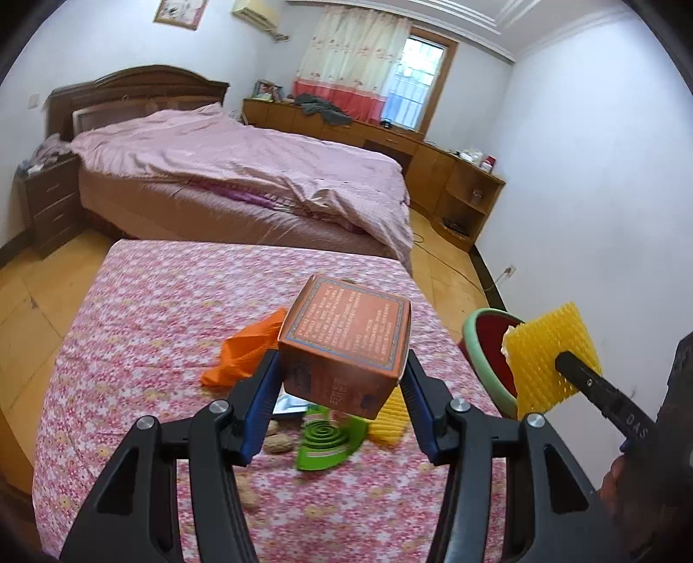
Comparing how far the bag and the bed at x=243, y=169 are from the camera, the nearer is the bag.
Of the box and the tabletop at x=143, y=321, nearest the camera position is the box.
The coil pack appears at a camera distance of 8.1 in.
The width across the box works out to 1.9 in.
